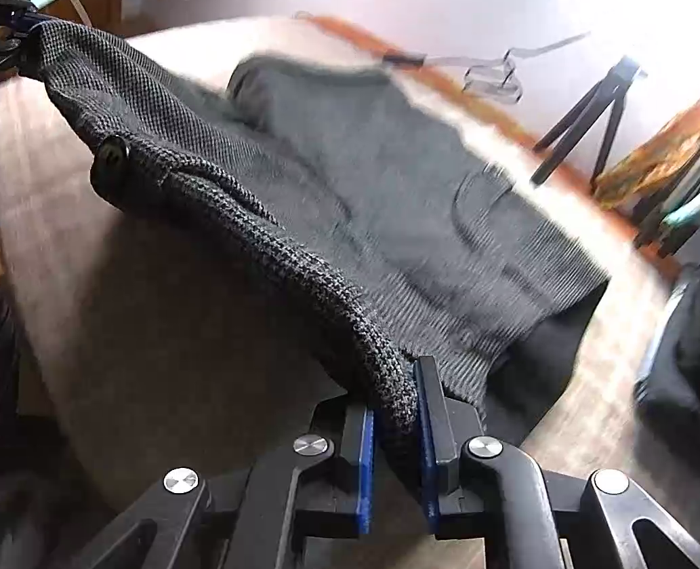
[request] Estimate the true distance between the spot at pixel (685,201) and the spot at pixel (239,257). Say it as you would aloud.
[reply] fifty centimetres
[request] Estimate the true distance between the spot at pixel (580,219) and the spot at pixel (697,77). Say it as you would aloud.
[reply] twenty-two centimetres
[request] Estimate the true distance between the spot at pixel (529,475) and the spot at pixel (360,116). Say it as you would aloud.
[reply] thirty-eight centimetres
[request] Say which is nearer to the lens: the spot at pixel (239,257) or the spot at pixel (360,116).
[reply] the spot at pixel (239,257)
[request] Determine the additional camera distance of the spot at pixel (580,219) over the spot at pixel (529,475). Say it as you would aloud.
[reply] thirty-five centimetres
[request] Is the spot at pixel (685,201) nearer to the point the photo was taken from than the spot at pixel (697,77)? Yes or no?
[reply] no
